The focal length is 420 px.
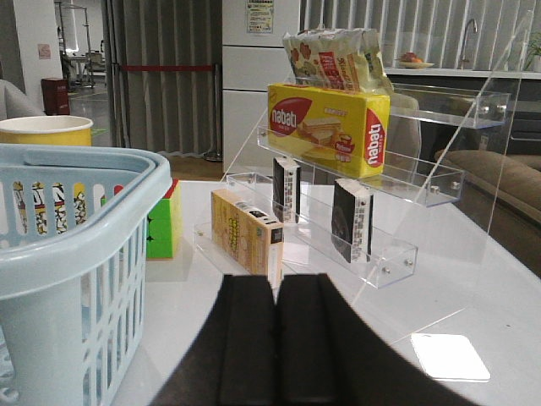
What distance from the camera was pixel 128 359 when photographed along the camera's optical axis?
367mm

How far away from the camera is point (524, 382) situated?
1.248 ft

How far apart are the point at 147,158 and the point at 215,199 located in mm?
219

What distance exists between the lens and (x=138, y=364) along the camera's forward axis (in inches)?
15.27

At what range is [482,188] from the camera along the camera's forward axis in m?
0.437

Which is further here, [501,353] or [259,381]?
[501,353]

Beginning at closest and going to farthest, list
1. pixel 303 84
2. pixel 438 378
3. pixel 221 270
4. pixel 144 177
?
pixel 144 177 → pixel 438 378 → pixel 221 270 → pixel 303 84

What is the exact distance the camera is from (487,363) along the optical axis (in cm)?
40.4

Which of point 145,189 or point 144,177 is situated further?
point 144,177

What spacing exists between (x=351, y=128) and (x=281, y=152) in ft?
0.477

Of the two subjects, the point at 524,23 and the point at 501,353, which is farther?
the point at 501,353

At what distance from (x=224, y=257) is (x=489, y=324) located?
331 mm

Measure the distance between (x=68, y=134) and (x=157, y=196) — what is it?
0.952 ft

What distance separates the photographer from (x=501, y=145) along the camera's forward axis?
16.85 inches

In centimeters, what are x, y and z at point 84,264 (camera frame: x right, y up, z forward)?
(-9.4, -3.6, 21.4)

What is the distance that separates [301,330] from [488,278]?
1.827 feet

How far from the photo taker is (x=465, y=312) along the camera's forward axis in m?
0.484

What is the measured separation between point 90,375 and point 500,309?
0.446 meters

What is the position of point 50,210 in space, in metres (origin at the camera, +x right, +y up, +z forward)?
(-0.208, -0.016, 0.400)

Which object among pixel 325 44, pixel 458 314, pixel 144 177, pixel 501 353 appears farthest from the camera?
pixel 325 44

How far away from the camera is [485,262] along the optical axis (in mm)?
604

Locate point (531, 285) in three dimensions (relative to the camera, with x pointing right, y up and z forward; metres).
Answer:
(0.344, -0.120, 0.548)

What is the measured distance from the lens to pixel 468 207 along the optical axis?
1.428ft
